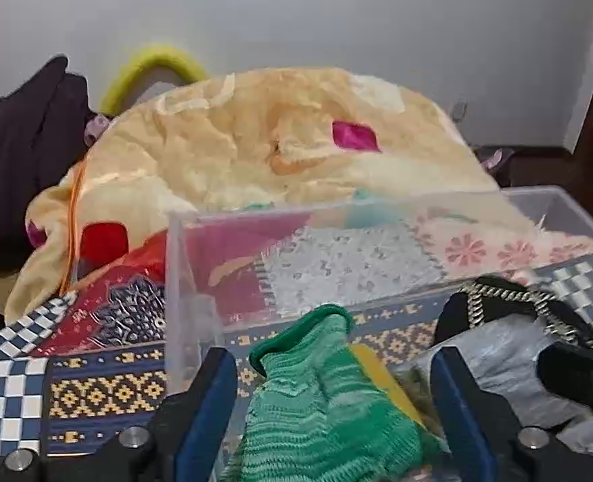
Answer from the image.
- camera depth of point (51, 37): 111.7 cm
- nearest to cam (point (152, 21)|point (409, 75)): Point (152, 21)
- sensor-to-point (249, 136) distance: 68.0 cm
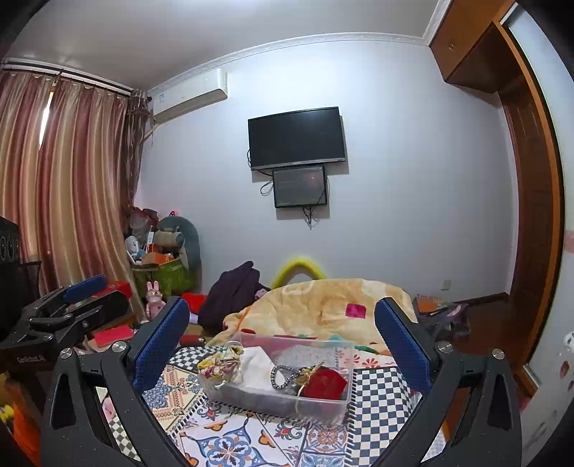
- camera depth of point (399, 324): 9.2 cm
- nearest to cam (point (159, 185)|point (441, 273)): Point (441, 273)
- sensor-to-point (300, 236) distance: 172.0 cm
